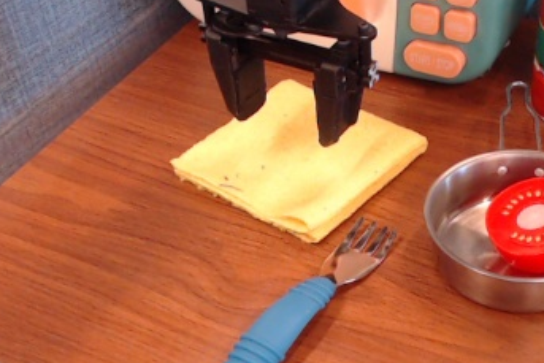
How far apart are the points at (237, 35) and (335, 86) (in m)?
0.07
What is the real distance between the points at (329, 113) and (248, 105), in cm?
6.3
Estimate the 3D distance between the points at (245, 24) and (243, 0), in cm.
2.0
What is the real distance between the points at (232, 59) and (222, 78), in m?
0.01
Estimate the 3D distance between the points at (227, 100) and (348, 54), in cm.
8.5
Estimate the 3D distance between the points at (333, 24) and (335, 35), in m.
0.007
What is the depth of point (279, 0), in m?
0.46
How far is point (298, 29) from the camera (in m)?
0.46
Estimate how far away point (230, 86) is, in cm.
50.6
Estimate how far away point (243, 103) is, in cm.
51.9
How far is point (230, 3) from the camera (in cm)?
47.8
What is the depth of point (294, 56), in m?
0.48
